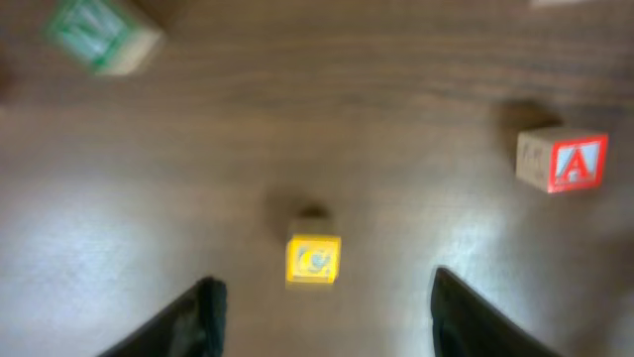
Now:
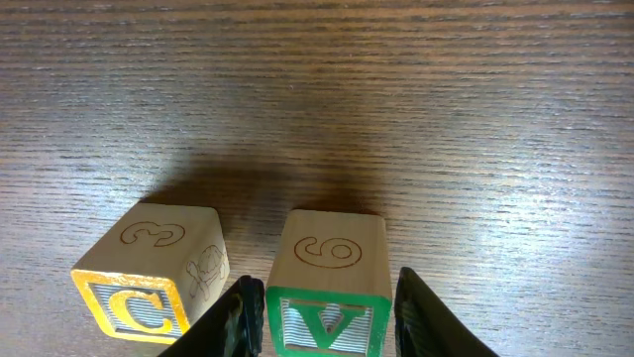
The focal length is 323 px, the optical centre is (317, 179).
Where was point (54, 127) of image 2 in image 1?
[261, 175]
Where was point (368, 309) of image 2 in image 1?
moved
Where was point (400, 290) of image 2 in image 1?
on the gripper
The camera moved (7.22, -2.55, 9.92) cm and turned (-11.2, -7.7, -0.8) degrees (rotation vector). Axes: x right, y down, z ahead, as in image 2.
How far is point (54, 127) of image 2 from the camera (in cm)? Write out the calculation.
Same point in image 1: (261, 175)
Lens distortion: small
Without the rotation = (261, 175) rotated by (11.2, 7.7, 0.8) degrees = (305, 111)
Parallax in x = 305 − 54 = 251 px
Pixels from centre = 305 − 317 = -12 px
Depth = (focal length × move right − pixels from centre × move ahead) / parallax = (323 × 7.22 − (-12) × 9.92) / 251 = (2332.06 − (-119.04)) / 251 = 2451.1 / 251 = 9.8 cm
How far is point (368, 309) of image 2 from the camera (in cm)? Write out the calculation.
Same point in image 1: it moved, so can't triangulate
Depth by eye ≈ 7.7 cm
